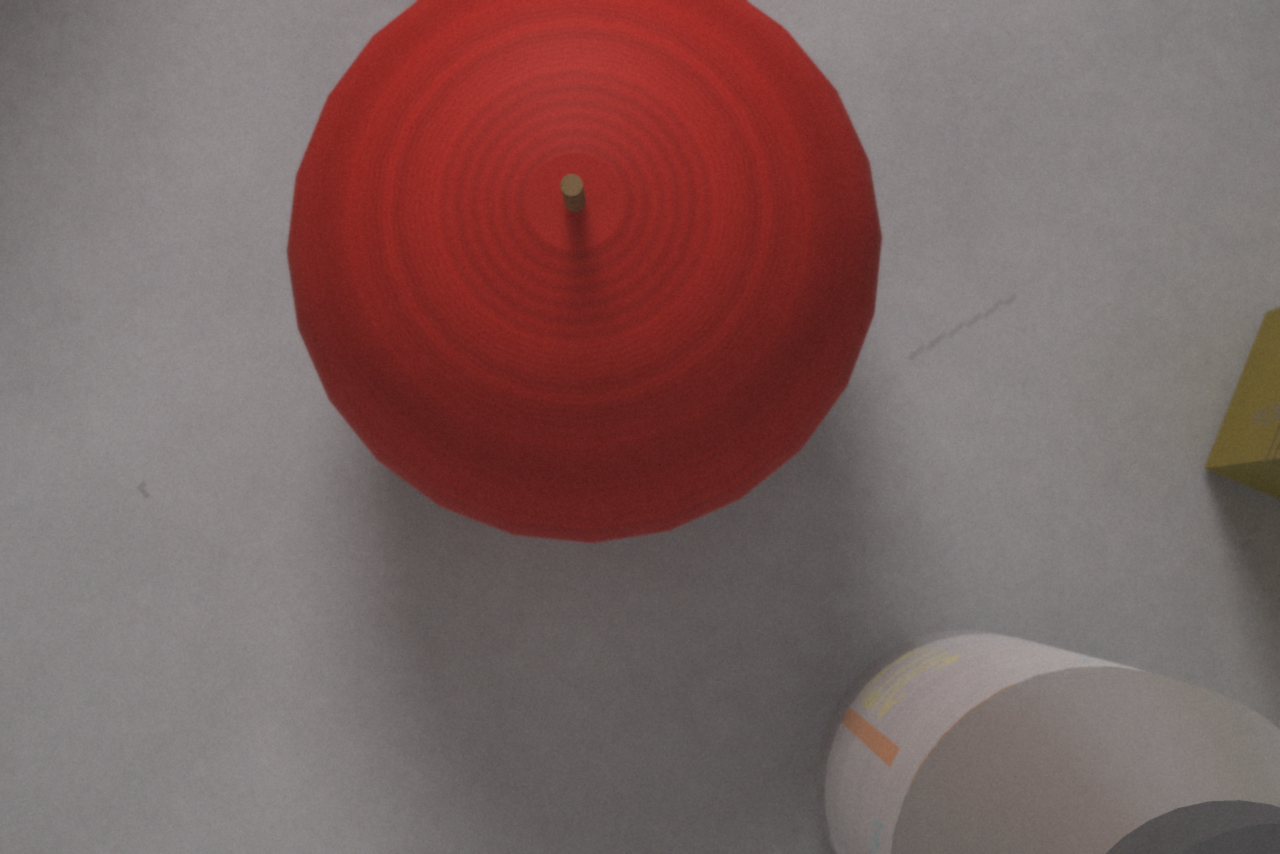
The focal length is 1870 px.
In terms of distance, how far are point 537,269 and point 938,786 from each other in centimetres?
7.6

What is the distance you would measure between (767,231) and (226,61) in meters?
0.113

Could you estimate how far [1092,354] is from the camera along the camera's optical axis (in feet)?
0.961

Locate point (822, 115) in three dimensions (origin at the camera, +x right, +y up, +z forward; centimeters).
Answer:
(2.3, 3.9, 23.6)

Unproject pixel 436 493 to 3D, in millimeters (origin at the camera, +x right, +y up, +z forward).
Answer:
(-27, -9, 245)

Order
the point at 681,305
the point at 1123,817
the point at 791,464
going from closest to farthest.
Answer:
the point at 1123,817 < the point at 681,305 < the point at 791,464

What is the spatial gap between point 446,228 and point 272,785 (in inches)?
4.29

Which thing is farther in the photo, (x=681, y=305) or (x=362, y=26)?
(x=362, y=26)

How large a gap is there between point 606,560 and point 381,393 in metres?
0.069

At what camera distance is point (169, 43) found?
0.296m

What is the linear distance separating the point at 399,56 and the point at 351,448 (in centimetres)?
7.9

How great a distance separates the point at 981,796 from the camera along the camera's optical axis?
18.2cm

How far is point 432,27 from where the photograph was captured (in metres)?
0.233

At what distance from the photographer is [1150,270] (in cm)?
29.4

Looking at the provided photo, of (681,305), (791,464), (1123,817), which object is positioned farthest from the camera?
(791,464)

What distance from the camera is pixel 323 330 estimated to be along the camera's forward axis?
23.8cm

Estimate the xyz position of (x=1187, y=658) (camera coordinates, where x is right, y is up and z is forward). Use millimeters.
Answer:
(85, -36, 290)

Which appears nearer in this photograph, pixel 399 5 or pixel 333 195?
pixel 333 195

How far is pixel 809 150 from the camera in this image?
9.10 inches

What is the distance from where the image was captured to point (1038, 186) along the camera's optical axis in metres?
0.294

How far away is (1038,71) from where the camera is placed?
29.6 cm

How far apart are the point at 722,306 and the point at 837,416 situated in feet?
0.239

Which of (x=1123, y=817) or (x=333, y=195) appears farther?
(x=333, y=195)
